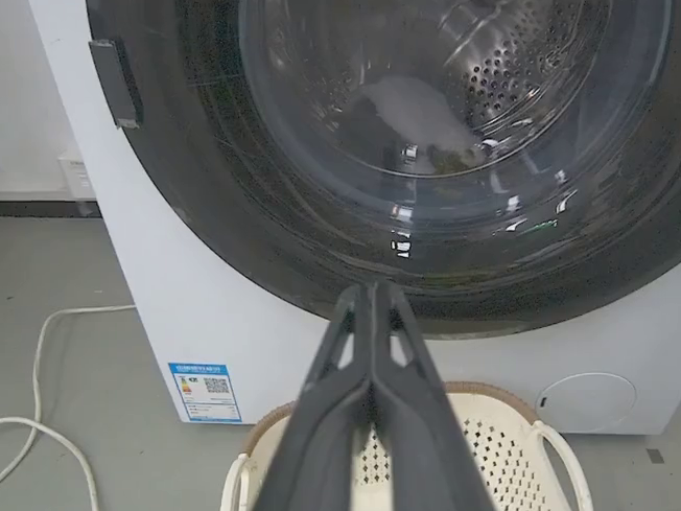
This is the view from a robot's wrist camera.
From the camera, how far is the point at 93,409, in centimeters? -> 74.5 centimeters
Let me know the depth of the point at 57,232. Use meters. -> 1.161 meters
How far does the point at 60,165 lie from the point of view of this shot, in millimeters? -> 1136 millimeters
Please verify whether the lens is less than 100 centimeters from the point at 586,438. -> Yes
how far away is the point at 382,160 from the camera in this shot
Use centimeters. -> 46.6 centimeters
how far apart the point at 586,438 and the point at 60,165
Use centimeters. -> 113.6 centimeters
